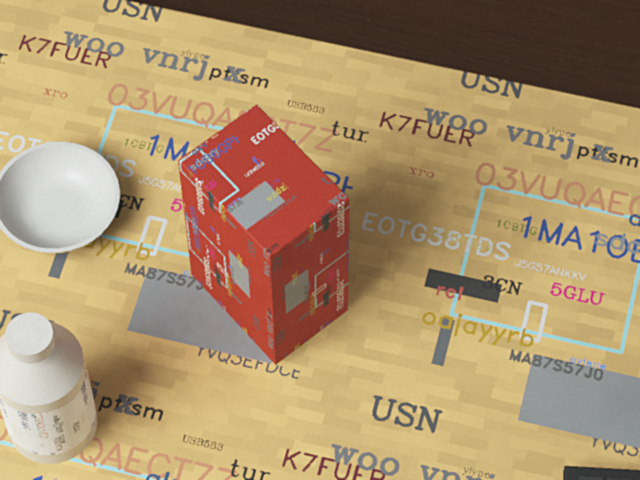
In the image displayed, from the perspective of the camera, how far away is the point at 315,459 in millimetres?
1513

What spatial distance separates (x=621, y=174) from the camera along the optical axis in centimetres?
162.1

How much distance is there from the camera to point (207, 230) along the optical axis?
1.485 m

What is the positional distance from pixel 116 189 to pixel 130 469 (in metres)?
0.209

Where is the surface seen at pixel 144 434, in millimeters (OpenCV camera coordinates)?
(-121, 134, 1522)

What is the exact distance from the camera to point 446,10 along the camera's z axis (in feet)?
8.665

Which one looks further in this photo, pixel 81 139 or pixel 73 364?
pixel 81 139

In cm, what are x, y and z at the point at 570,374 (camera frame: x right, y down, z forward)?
(17.5, 9.4, 154.3)

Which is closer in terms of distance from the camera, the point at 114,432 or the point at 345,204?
the point at 345,204

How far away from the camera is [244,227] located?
55.83 inches

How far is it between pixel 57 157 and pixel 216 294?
0.162m

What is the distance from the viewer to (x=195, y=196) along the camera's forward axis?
57.49 inches

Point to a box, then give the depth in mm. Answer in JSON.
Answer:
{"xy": [266, 233], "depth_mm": 1416}

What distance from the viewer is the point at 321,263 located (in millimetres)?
1474

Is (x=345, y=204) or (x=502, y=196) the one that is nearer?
(x=345, y=204)

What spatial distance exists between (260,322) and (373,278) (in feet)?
0.352

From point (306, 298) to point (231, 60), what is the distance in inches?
9.94

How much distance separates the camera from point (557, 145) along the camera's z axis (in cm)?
163.4
